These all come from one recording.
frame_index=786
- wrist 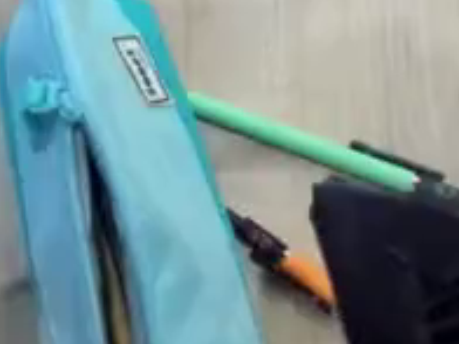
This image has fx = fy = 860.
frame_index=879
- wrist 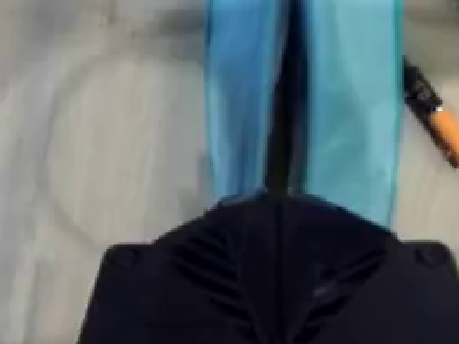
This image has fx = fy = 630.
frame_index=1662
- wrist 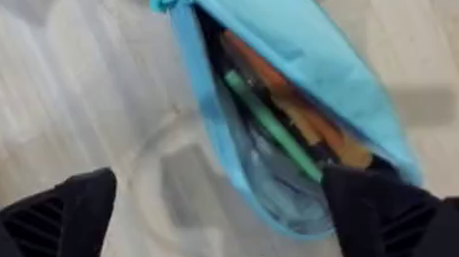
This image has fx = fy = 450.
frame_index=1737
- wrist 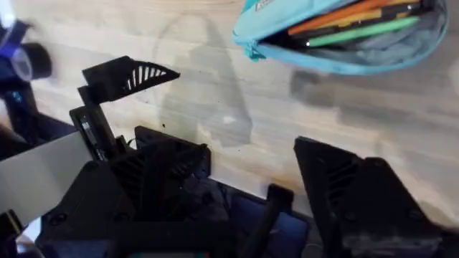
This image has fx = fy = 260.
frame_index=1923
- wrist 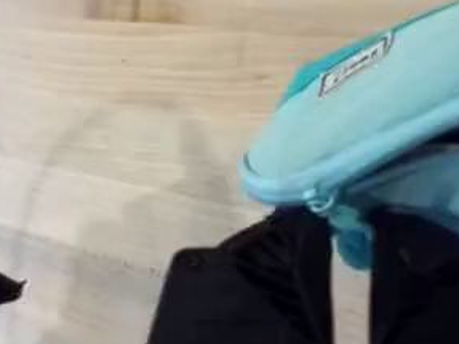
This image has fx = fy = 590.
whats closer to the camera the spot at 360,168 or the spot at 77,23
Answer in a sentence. Comparing the spot at 360,168 with the spot at 77,23, the nearer to the camera is the spot at 360,168.
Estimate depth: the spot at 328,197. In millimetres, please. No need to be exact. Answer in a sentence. Measured from the camera, the spot at 328,197 is 196 millimetres away.
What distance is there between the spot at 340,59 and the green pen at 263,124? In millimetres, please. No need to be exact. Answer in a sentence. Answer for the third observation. The spot at 340,59 and the green pen at 263,124 are 71 millimetres apart.
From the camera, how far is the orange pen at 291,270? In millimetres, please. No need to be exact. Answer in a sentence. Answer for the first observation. The distance between the lens and the orange pen at 291,270 is 386 millimetres.
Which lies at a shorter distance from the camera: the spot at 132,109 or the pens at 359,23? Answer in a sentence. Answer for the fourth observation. Out of the spot at 132,109 and the pens at 359,23, closest to the camera is the pens at 359,23.
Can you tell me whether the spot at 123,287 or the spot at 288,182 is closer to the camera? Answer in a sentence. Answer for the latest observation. The nearer to the camera, of the spot at 123,287 and the spot at 288,182, is the spot at 288,182.
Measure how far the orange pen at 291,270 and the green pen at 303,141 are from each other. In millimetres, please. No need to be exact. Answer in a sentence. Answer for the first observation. The orange pen at 291,270 and the green pen at 303,141 sit about 58 millimetres from each other.
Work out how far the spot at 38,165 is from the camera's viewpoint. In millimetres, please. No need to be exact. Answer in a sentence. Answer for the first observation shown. The distance from the camera to the spot at 38,165 is 308 millimetres.
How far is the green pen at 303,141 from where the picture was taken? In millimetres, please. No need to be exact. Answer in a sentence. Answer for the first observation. The z-distance from the camera to the green pen at 303,141 is 392 millimetres.
